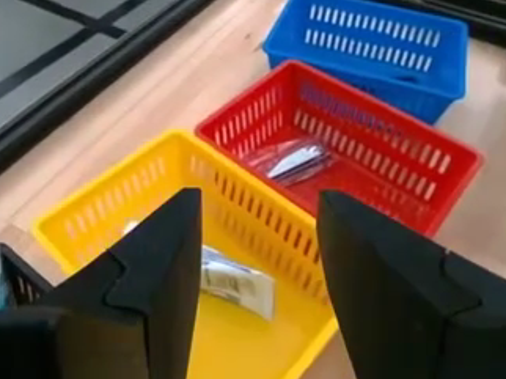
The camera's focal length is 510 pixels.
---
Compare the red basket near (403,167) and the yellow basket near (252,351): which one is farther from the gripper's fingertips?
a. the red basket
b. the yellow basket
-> a
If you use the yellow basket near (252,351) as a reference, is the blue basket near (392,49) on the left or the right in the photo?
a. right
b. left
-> a
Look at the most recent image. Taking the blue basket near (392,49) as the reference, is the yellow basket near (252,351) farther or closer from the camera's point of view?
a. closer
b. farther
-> a
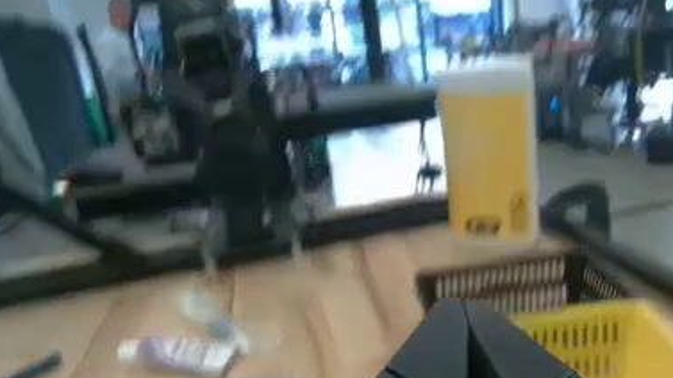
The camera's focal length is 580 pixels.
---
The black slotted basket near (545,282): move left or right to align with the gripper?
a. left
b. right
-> a
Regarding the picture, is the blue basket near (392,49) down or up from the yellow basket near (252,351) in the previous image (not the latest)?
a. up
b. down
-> a
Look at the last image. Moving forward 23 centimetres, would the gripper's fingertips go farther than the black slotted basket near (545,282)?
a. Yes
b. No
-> b
